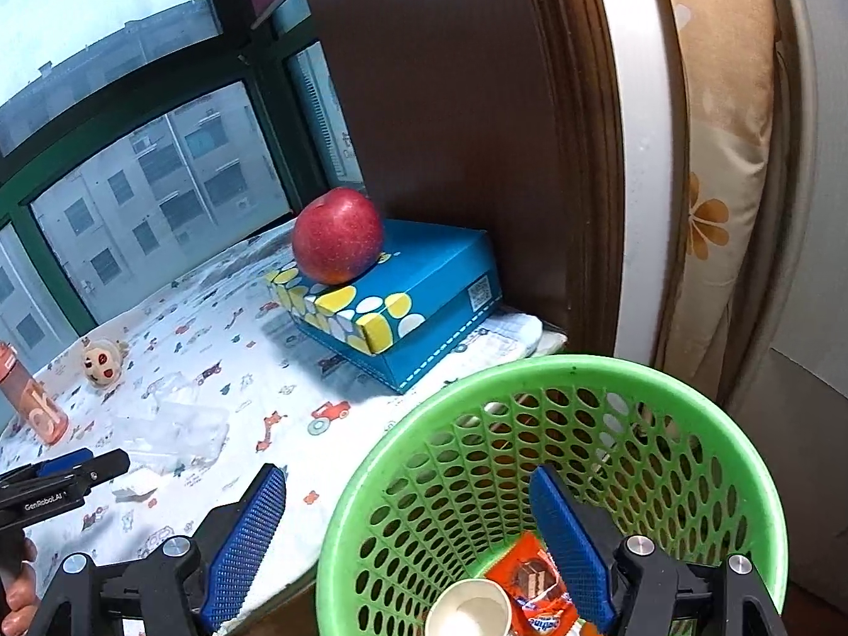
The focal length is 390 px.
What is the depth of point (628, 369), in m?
0.233
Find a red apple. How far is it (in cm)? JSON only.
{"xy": [337, 239], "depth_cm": 31.5}
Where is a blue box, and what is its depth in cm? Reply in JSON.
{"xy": [431, 287], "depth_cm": 31.8}
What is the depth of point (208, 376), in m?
0.476
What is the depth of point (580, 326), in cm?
35.0
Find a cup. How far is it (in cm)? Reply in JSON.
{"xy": [466, 628], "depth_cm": 25.8}
